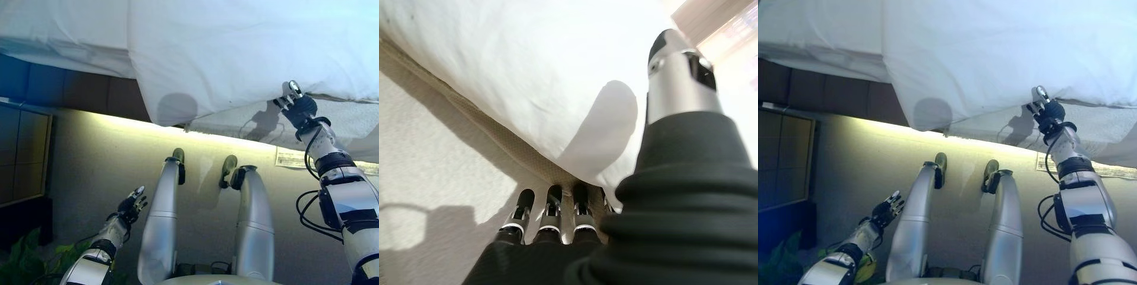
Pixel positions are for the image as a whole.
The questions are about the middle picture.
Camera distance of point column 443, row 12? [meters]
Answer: approximately 0.111 meters
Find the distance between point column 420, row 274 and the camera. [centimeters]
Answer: approximately 13.8 centimeters
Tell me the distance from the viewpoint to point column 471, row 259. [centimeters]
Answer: approximately 14.6 centimeters
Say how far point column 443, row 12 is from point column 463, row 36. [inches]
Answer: approximately 0.8 inches
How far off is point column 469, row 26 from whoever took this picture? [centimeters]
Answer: approximately 11.1 centimeters
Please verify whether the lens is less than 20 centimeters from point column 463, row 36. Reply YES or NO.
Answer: YES
